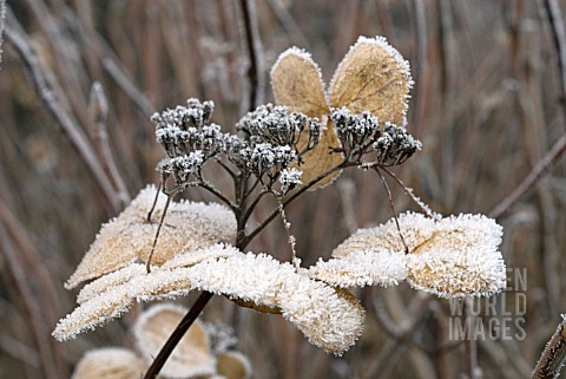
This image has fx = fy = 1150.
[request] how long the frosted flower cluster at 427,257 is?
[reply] 3.0 cm
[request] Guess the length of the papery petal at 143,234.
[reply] 3.1 cm
